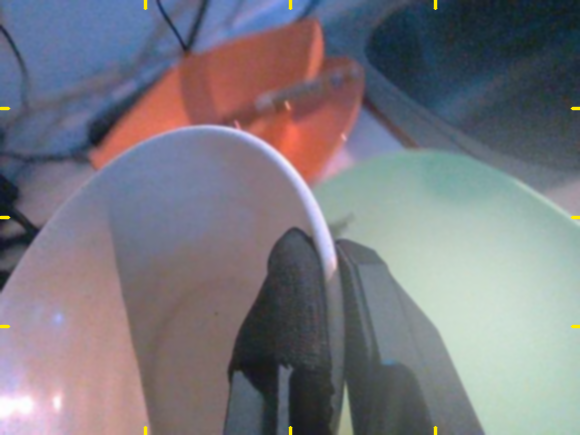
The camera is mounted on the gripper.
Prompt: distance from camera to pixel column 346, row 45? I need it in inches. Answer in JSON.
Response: {"result_in": 15}

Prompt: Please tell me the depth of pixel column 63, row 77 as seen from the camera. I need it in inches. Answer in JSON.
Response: {"result_in": 17}

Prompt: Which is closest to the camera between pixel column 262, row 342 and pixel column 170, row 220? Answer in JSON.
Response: {"result": "pixel column 262, row 342"}

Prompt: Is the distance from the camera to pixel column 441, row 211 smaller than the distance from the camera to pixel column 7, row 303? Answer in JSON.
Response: {"result": false}

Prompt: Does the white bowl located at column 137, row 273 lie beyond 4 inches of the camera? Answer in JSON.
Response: {"result": true}

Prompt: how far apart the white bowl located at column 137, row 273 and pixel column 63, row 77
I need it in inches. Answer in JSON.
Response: {"result_in": 15}

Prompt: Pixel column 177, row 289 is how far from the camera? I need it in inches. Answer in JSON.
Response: {"result_in": 6}

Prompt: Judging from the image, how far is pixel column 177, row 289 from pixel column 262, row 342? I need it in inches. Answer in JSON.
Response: {"result_in": 4}

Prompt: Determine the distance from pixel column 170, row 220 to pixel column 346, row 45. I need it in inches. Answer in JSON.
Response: {"result_in": 12}

